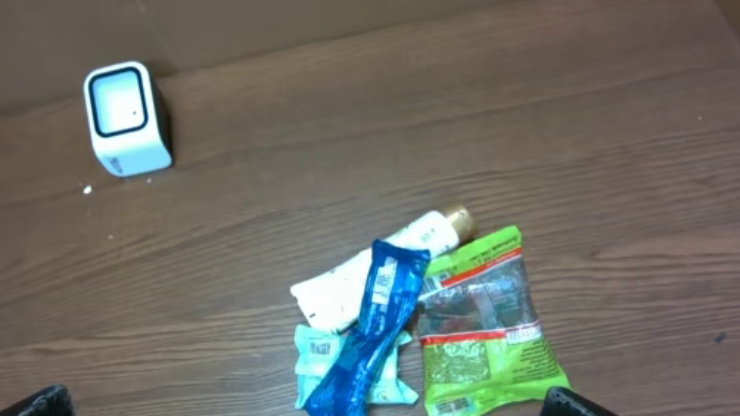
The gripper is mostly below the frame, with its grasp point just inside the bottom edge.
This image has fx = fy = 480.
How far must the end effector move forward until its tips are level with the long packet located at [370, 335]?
315 millimeters

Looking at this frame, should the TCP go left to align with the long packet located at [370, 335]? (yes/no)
No

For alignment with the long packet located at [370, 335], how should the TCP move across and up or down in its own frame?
63 millimeters to the right, then 211 millimeters down

